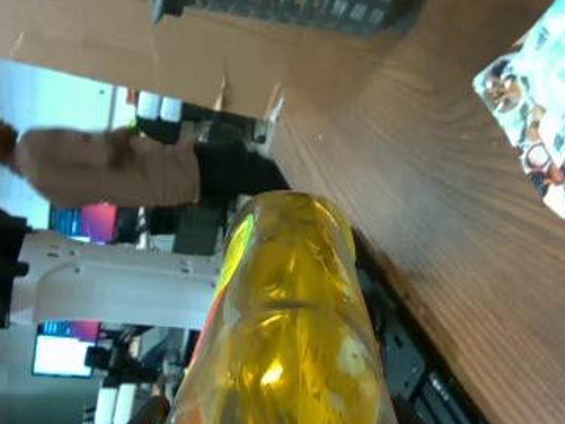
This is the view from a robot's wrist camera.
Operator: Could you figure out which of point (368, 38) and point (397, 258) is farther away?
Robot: Point (368, 38).
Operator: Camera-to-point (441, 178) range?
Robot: About 50.5 cm.
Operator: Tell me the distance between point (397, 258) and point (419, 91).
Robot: About 18.5 cm.
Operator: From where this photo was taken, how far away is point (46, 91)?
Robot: About 367.2 cm.
